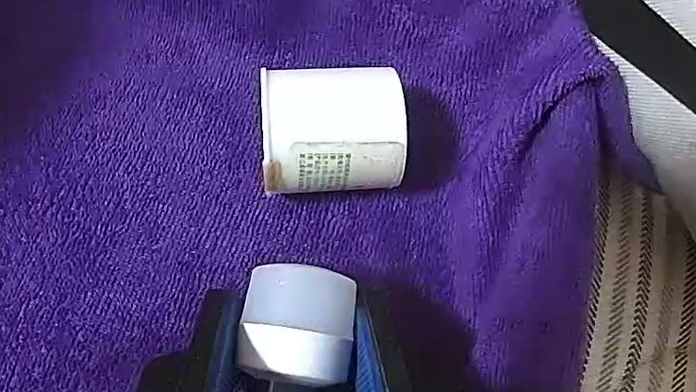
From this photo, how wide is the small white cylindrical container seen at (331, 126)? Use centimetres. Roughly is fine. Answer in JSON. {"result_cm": 3}
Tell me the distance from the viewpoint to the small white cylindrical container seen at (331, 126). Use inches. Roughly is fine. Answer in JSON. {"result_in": 5}
